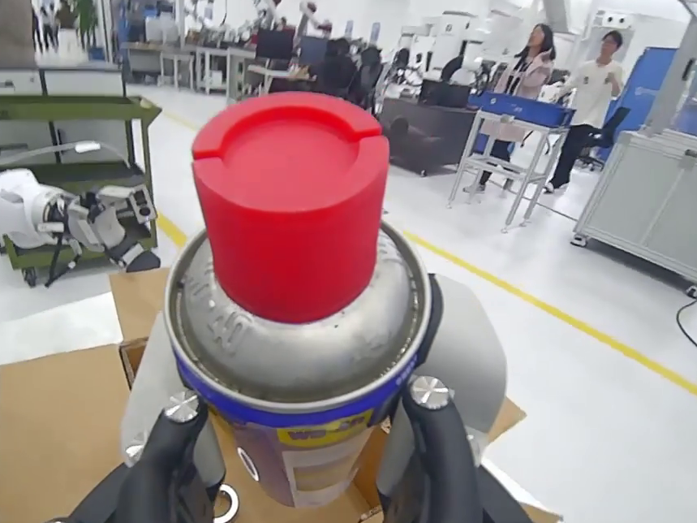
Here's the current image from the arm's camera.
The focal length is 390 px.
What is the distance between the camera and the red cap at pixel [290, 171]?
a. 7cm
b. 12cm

a

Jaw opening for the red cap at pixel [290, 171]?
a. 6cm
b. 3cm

b

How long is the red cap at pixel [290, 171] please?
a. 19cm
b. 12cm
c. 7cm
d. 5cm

d

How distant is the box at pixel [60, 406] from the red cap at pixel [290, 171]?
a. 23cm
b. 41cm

b

